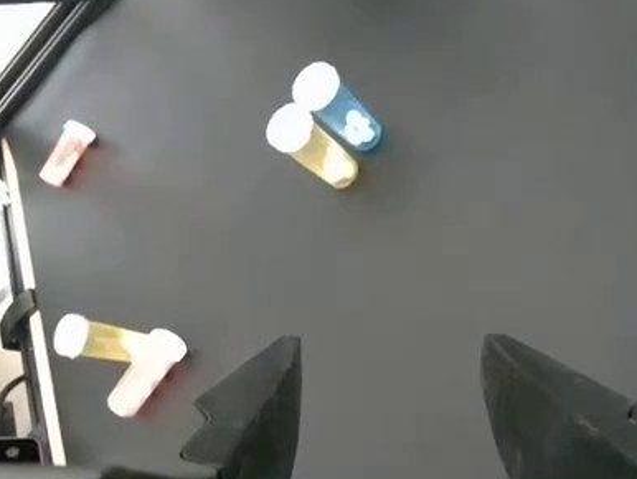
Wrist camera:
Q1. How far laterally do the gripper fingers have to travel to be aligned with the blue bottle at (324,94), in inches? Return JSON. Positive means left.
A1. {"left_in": 0.7}

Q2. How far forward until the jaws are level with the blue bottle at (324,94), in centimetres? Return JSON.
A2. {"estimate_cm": 20.1}

